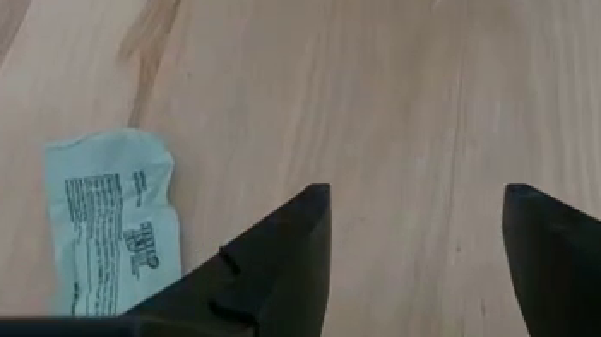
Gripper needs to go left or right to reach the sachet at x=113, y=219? left
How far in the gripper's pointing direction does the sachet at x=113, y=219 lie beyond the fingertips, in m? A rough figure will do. 0.03
